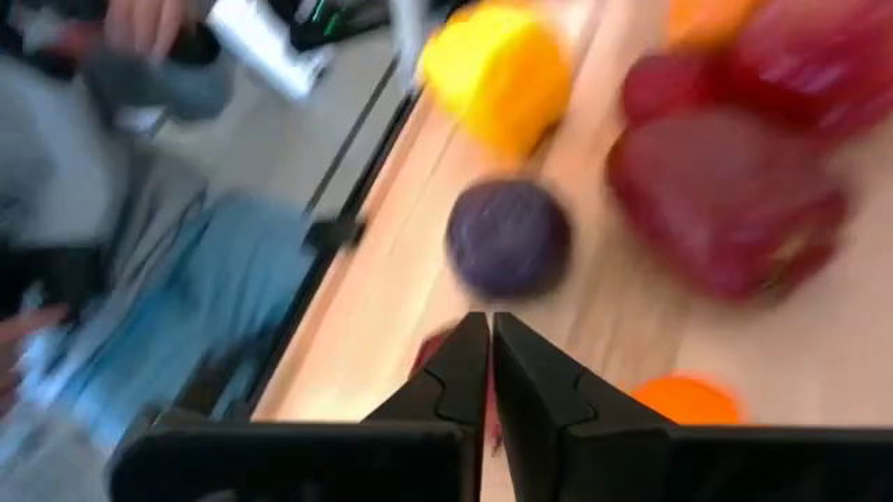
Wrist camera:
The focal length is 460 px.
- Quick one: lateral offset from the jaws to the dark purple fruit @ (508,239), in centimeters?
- Right: 1.5 centimeters
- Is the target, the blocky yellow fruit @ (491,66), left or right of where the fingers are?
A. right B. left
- A
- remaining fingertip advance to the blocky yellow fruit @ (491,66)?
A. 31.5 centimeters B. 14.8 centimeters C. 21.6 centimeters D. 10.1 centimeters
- B
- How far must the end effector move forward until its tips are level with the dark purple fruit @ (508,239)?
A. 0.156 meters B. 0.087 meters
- B
